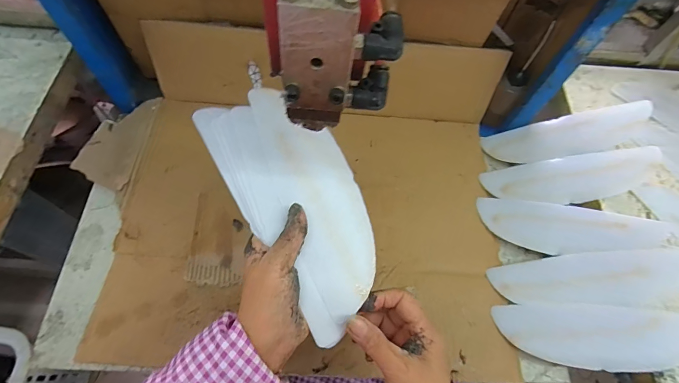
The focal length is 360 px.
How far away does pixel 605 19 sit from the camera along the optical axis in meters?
0.403

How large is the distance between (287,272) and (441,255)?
28.8 cm

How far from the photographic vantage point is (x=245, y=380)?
270 millimetres

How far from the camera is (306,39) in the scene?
0.525ft

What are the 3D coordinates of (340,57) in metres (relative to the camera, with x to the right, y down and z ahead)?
(0.001, -0.063, 0.169)

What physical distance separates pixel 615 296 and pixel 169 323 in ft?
1.799

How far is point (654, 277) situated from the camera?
0.430 meters

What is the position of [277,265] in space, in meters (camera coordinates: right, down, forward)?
(-0.050, 0.059, 0.287)

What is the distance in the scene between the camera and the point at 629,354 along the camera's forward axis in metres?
0.418

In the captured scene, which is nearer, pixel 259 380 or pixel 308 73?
pixel 308 73

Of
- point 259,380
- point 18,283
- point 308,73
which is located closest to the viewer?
point 308,73

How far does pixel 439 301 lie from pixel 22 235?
1.081 metres

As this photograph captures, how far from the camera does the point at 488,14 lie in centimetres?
47.1

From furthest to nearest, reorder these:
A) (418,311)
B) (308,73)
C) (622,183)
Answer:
(622,183) → (418,311) → (308,73)

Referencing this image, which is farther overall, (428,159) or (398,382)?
(428,159)

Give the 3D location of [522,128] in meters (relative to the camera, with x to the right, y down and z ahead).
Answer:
(0.295, -0.102, 0.575)

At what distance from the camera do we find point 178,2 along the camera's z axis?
1.604 feet

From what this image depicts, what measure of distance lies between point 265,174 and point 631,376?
1.555 feet

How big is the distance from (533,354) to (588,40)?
390 mm

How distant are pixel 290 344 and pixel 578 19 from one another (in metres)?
0.492

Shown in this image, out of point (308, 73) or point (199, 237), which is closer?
point (308, 73)

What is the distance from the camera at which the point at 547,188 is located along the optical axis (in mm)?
511

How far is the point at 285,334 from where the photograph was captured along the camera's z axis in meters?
0.288
